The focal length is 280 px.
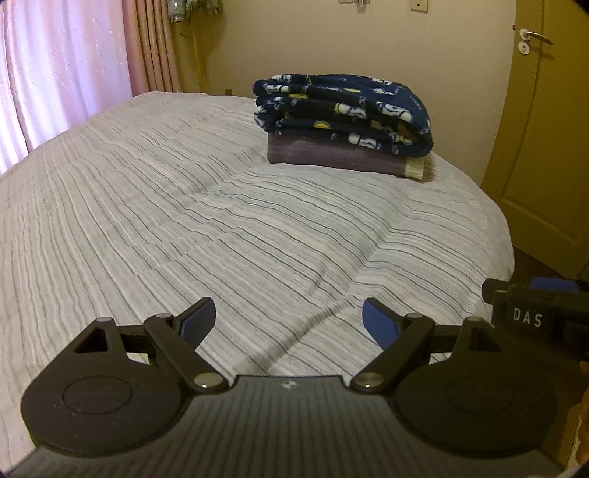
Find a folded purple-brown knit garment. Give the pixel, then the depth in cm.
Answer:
[331,158], 44.4 cm

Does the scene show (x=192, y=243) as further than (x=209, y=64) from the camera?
No

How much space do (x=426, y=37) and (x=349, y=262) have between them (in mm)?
1368

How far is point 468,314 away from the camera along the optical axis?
0.232 meters

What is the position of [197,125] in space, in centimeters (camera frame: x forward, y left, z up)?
(65.4, 25.3, 27.2)

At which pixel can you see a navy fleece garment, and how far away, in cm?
[342,110], 39.7 cm

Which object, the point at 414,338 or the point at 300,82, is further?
the point at 300,82

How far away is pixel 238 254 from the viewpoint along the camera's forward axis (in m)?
0.312

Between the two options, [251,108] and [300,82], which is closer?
[300,82]

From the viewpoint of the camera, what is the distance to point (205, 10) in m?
1.510

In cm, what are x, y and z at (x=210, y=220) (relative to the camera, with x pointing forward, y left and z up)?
(36.7, 11.5, 1.1)

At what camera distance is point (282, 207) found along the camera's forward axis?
36.6 centimetres

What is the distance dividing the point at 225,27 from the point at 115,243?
211.2 centimetres

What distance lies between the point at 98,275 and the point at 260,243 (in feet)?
0.749

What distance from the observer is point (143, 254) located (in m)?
0.321

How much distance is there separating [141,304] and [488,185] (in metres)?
1.429

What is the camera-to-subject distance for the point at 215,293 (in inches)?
10.56

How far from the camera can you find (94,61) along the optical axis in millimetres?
1043

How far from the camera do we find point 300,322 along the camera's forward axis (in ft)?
0.792
